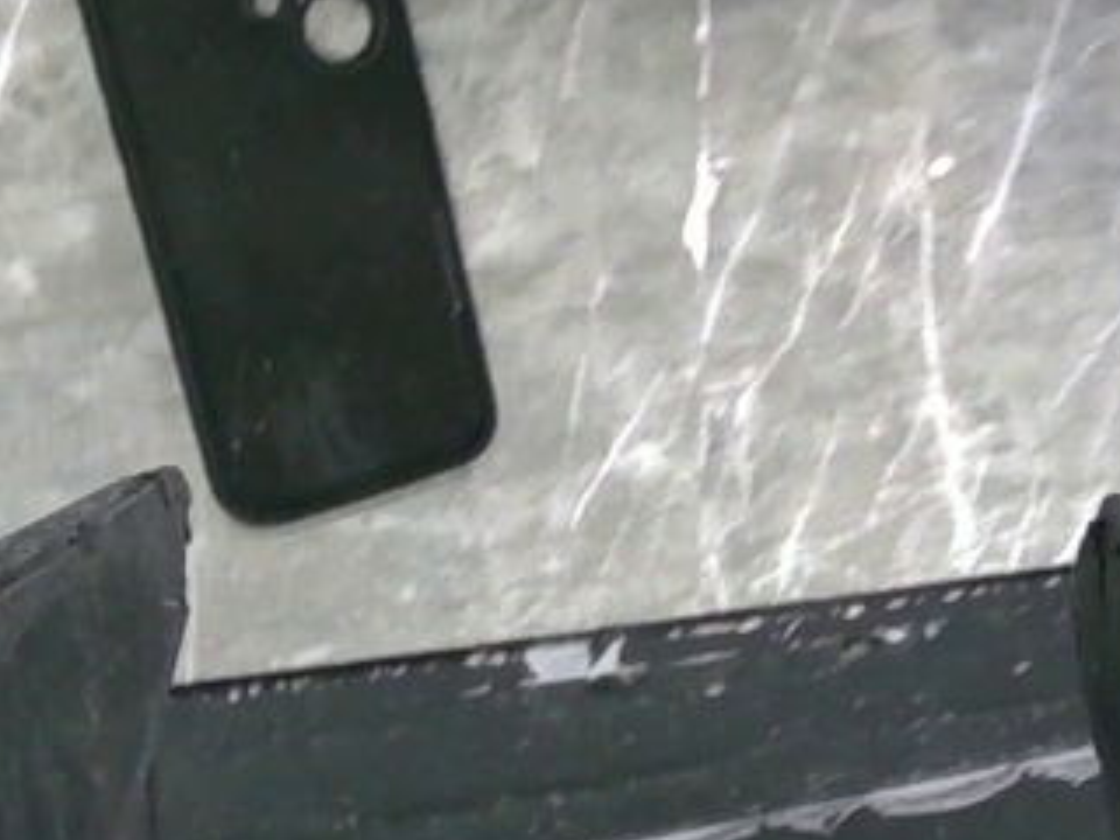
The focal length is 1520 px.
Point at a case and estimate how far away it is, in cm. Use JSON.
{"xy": [281, 257], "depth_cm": 37.8}
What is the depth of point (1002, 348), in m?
0.492
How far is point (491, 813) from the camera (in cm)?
42.2
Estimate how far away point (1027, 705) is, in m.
0.511
